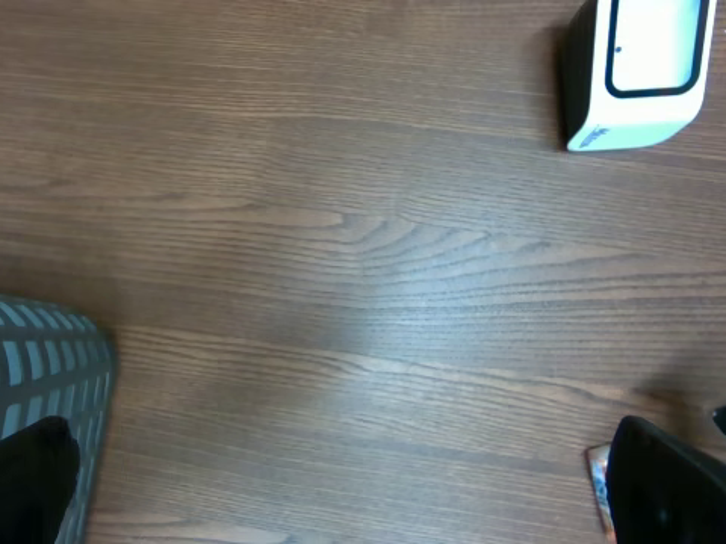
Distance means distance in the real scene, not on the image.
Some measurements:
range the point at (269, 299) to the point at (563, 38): 36 centimetres
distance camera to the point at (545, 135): 46 centimetres
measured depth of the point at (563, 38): 47 centimetres
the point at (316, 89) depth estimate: 45 centimetres
